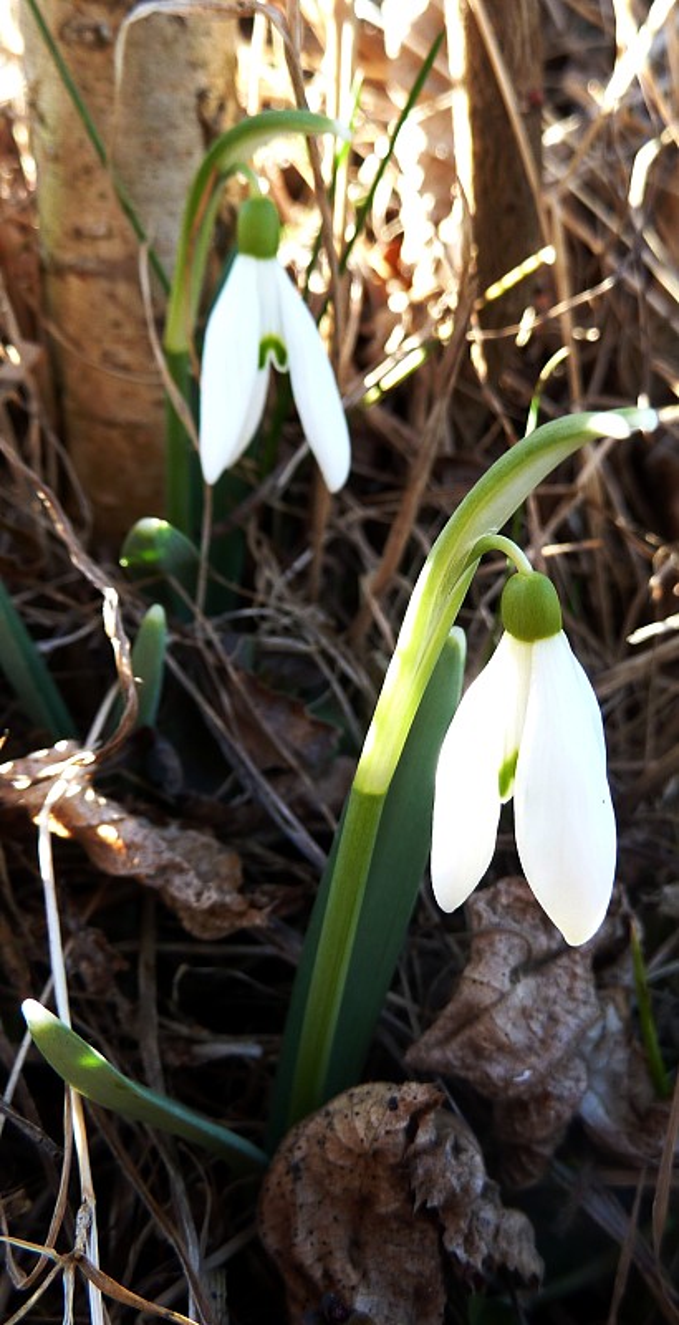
- To pick up the second snowdrop bloom located at (529,764), how wide is it across (mm)? Just the number.
= 12
- How long is the second snowdrop bloom located at (529,764) physically (mm)? Just the number.
= 26
- What's the real length of the outer white petal located at (565,795), longest dimension (mm)? Just the number.
= 22
